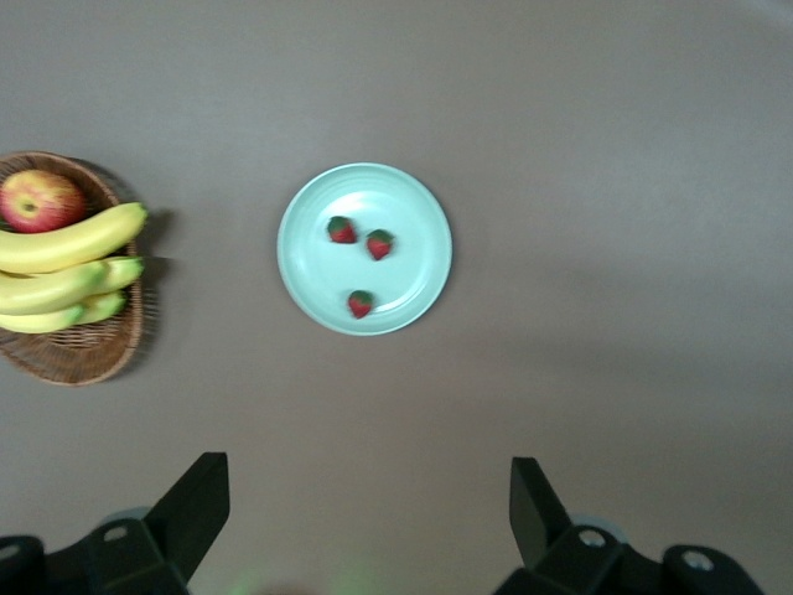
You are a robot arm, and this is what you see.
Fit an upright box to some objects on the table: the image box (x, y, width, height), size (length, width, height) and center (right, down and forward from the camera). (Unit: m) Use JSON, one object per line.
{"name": "turquoise plate", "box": [278, 162, 174, 174], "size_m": [0.197, 0.195, 0.021], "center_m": [-0.036, -0.054, 0.570]}

